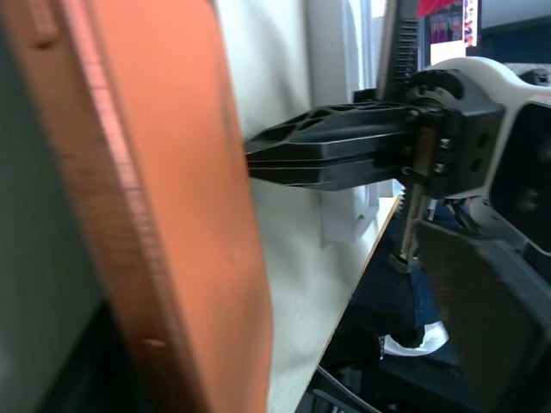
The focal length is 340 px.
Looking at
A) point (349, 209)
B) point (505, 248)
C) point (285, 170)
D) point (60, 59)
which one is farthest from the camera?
point (349, 209)

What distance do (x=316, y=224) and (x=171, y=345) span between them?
0.14 m

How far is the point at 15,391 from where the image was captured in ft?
0.20

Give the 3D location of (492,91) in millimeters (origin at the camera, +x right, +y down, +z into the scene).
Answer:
(84, -45, 130)

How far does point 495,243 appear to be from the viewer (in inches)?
2.85

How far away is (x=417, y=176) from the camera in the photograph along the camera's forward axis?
0.14 metres

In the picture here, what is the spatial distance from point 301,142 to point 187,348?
0.234 ft

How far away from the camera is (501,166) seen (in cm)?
12.8

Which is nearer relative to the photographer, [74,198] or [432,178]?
[74,198]

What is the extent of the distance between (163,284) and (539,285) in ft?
0.22

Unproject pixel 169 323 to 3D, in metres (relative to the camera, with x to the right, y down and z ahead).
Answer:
(-0.018, 0.020, 0.058)

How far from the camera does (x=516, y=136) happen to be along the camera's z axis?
0.12 meters

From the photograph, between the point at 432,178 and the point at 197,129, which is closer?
the point at 197,129

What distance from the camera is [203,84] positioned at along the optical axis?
8.4 centimetres

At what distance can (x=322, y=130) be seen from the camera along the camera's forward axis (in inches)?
4.46

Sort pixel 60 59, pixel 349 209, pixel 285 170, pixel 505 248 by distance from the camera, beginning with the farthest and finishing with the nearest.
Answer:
pixel 349 209, pixel 285 170, pixel 505 248, pixel 60 59

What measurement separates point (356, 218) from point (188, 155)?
0.14m

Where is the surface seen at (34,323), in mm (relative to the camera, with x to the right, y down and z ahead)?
(-47, 22, 65)

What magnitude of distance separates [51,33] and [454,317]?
92mm

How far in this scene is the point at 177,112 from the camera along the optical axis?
2.75 inches

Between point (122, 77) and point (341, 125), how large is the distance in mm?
81

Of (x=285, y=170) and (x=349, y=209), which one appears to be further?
(x=349, y=209)

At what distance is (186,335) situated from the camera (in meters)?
0.06
